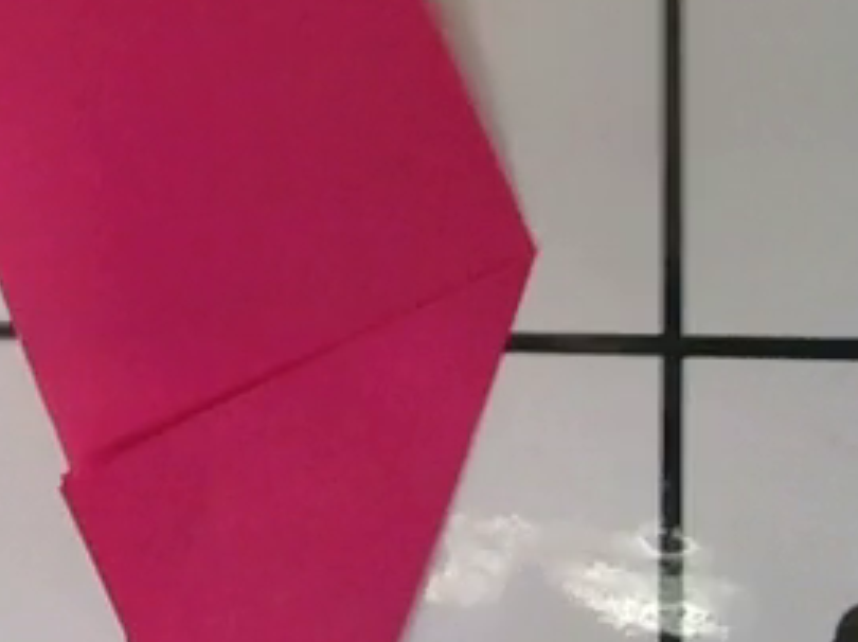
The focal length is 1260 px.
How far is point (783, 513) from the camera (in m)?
0.207
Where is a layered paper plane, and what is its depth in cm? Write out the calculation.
Pixel: (258, 246)
Edges: (63, 473), (513, 317)
Size in pixels = sqrt((513 - 63)**2 + (473 - 317)**2) = 476 px
True size ~ 8.8 cm
Distance = focal length * true size / size in pixels = 1260 * 8.8 / 476 = 23.3 cm
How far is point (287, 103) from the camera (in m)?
0.242
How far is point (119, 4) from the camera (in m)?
0.241
